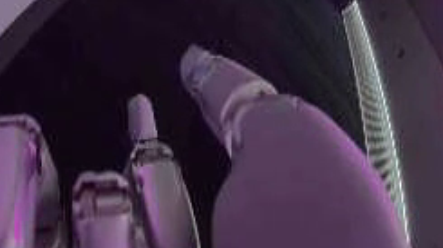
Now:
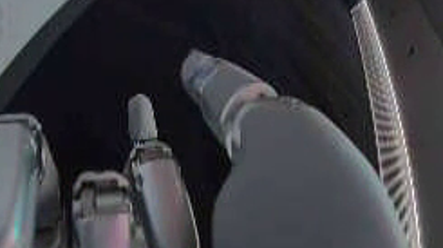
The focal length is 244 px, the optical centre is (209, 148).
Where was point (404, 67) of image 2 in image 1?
[393, 69]
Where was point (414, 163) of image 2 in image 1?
[403, 166]
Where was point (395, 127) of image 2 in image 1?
[384, 128]
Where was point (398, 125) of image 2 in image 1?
[387, 127]
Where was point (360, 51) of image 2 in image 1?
[350, 52]
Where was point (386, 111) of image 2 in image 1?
[375, 111]
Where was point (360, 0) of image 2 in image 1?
[351, 2]
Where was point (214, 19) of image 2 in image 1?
[202, 15]
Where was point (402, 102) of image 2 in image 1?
[391, 103]
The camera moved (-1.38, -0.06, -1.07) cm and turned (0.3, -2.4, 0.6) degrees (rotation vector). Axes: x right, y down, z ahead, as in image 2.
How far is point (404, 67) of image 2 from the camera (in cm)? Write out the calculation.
Match in image 1: (393, 69)
Lens distortion: too large to triangulate
Estimated depth ≈ 141.8 cm
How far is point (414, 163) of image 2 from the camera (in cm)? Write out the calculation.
Match in image 1: (403, 166)
Lens distortion: too large to triangulate
Estimated depth ≈ 114.3 cm
